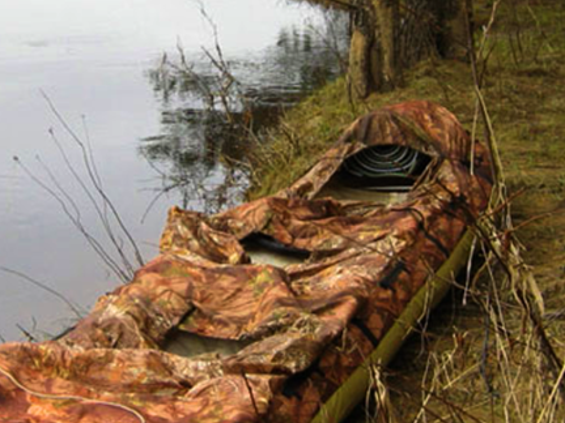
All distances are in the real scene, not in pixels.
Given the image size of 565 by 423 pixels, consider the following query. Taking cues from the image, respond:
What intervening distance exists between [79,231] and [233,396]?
14.1ft

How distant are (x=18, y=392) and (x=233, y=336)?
890 millimetres

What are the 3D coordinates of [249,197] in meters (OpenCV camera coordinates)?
(-0.20, -0.08, 8.34)

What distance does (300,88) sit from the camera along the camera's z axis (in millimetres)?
11551

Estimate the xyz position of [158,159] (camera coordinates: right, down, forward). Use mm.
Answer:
(-865, -360, 9767)

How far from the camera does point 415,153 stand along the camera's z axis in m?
6.80

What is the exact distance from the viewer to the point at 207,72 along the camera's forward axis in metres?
12.4

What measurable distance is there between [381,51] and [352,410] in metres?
4.85

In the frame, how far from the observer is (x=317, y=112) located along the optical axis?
9722 mm

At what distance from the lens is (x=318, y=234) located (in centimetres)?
604

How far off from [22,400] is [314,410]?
3.05 feet

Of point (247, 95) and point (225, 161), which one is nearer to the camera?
point (225, 161)

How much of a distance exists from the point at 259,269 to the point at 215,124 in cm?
562

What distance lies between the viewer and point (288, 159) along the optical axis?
8346mm

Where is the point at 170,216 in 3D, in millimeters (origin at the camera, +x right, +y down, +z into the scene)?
(-472, 20, 5885)

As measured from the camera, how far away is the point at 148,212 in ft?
28.3

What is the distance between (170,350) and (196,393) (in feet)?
2.05

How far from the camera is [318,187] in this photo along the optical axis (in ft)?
21.6

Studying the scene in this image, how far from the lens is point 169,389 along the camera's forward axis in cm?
438
